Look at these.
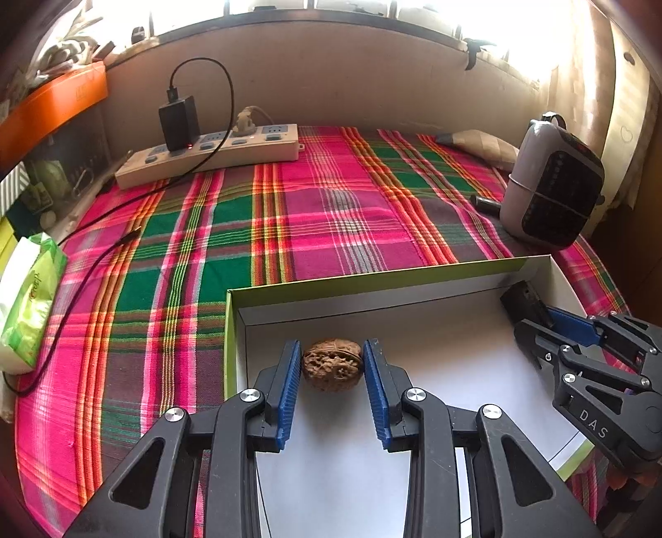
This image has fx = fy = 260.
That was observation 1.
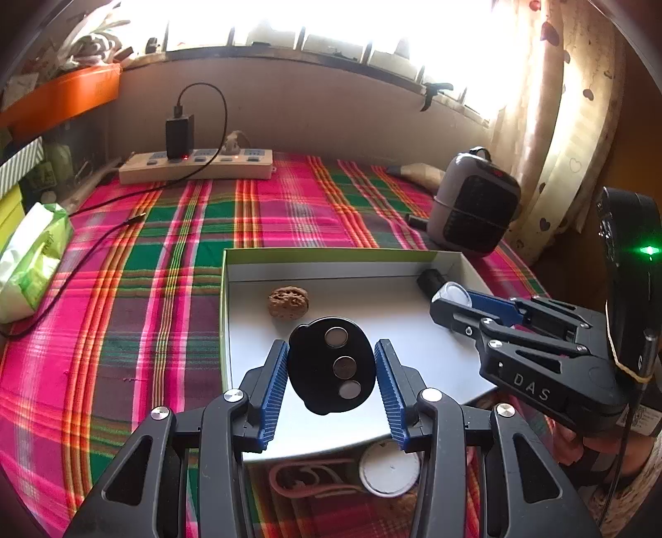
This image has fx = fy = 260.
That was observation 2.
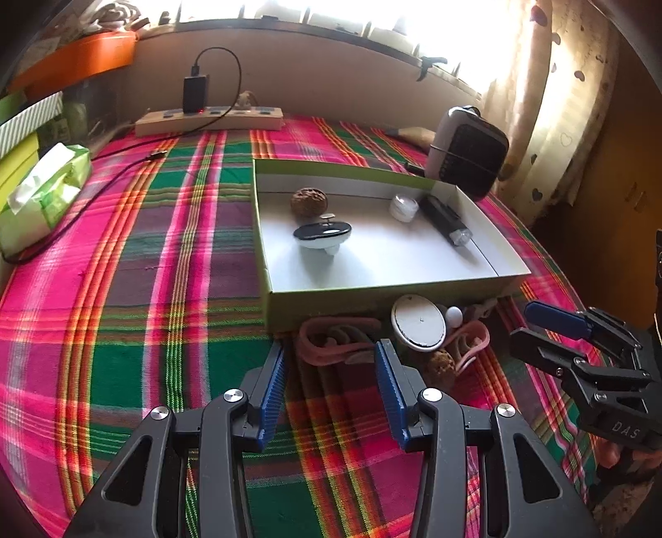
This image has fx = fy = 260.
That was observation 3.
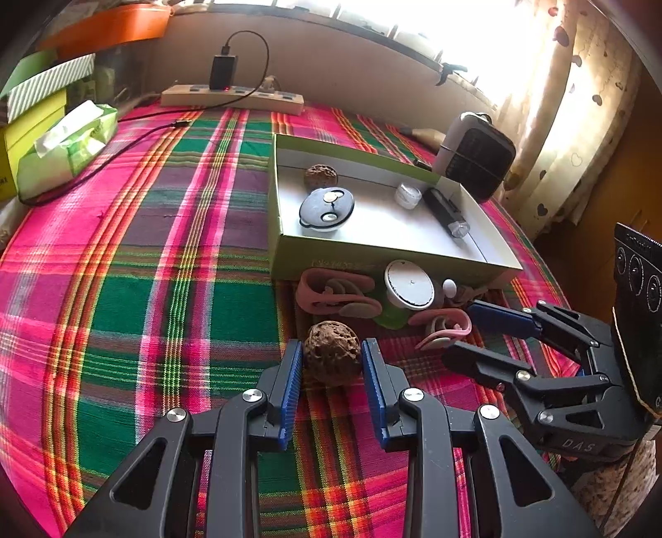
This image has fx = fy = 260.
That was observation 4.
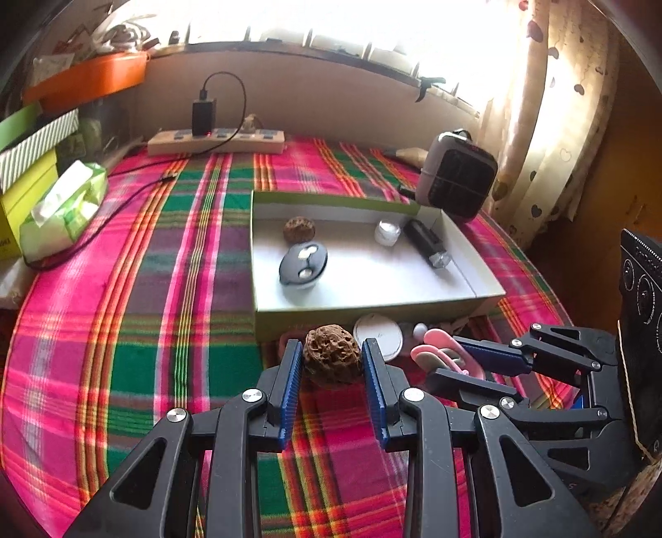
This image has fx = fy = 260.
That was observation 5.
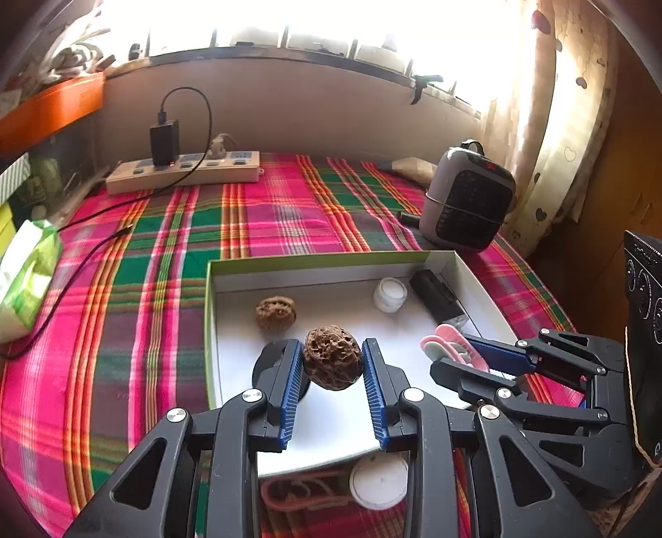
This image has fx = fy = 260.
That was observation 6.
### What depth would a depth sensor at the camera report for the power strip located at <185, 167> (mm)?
Approximately 296 mm.

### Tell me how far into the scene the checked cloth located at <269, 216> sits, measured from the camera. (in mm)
Approximately 286 mm.

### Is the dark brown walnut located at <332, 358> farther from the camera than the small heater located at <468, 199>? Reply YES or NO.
NO.

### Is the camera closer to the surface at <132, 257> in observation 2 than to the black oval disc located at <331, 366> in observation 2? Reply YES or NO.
NO.

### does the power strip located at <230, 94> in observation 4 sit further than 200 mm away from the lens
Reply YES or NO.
YES.

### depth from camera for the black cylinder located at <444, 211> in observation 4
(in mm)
Approximately 256 mm.

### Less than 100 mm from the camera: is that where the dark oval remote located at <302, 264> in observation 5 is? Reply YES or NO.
NO.

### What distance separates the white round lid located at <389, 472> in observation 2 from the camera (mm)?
Approximately 101 mm.

